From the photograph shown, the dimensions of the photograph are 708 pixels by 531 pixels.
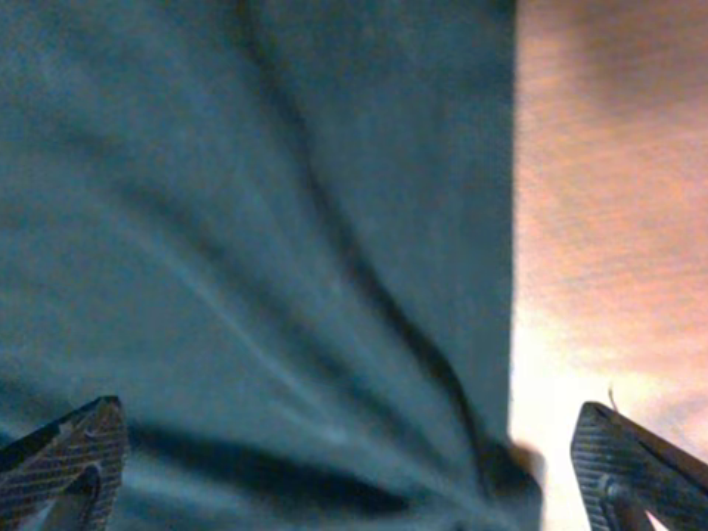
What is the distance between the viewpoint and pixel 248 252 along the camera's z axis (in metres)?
0.180

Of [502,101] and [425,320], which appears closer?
[502,101]

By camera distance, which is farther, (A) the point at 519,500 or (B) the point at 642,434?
(A) the point at 519,500

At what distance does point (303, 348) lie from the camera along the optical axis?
0.644ft

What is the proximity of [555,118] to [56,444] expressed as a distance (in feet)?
0.498

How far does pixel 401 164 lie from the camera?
0.160 m

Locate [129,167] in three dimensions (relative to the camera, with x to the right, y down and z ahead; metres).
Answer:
(-0.081, -0.035, 0.171)

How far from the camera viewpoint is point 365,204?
0.549 ft

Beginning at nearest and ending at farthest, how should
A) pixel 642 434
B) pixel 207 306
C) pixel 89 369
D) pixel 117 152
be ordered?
pixel 642 434, pixel 117 152, pixel 207 306, pixel 89 369

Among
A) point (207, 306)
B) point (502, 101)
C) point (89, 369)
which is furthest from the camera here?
point (89, 369)

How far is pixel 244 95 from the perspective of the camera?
6.10 inches

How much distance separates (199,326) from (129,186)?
0.204ft

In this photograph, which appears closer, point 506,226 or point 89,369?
point 506,226

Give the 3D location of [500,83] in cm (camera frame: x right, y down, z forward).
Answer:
(4.5, -5.6, 14.6)

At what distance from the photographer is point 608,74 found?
0.465 ft

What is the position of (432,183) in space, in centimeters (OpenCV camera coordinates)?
(2.7, -2.8, 16.2)

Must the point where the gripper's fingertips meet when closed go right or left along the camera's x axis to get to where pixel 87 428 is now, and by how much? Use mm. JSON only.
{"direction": "left", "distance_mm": 45}

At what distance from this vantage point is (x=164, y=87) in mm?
157

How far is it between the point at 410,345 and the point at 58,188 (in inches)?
5.80

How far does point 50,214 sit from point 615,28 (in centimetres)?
20.4

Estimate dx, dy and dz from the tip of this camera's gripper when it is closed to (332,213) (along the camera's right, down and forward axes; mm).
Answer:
(-7, -53, 75)

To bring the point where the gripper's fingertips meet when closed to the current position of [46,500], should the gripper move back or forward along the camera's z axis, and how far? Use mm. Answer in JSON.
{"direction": "back", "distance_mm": 22}

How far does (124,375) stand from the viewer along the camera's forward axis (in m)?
0.215

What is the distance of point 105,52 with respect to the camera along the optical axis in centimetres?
15.4

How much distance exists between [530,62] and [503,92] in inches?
0.43

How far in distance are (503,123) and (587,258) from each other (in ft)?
0.188

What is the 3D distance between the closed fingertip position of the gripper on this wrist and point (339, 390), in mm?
110
